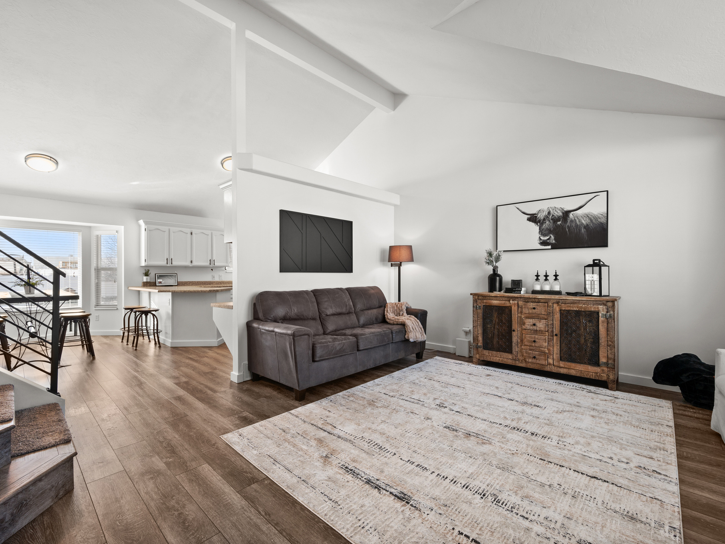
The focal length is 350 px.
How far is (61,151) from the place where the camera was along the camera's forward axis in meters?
4.96

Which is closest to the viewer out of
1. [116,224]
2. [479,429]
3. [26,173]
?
[479,429]

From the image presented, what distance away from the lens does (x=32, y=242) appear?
6.35 metres

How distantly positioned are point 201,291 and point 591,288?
17.4 ft

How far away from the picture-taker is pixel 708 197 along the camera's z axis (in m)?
3.47

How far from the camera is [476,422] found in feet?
9.09

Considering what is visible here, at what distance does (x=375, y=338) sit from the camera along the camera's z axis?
3999mm

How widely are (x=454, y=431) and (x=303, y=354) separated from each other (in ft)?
4.73

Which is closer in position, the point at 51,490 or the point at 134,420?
the point at 51,490

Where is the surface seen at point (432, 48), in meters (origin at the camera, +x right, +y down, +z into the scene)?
(0.70, -2.27, 3.58)

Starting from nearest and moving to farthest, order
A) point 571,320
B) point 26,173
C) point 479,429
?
1. point 479,429
2. point 571,320
3. point 26,173

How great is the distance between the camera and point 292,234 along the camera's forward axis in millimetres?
4462

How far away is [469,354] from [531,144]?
2.90 metres

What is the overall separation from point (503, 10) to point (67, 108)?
496 cm

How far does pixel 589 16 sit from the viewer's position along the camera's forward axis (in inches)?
97.4

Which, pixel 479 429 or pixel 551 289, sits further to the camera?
pixel 551 289

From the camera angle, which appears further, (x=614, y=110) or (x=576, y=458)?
(x=614, y=110)

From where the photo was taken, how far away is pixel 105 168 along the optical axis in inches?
217

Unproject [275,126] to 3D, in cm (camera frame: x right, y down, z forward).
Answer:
(-144, -240, 579)

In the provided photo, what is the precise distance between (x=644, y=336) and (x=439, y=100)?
4079 millimetres

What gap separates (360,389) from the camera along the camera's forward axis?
3568 mm

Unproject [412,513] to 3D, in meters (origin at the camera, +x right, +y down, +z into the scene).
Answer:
(0.24, 1.18, 1.72)

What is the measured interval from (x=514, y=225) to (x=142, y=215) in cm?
691
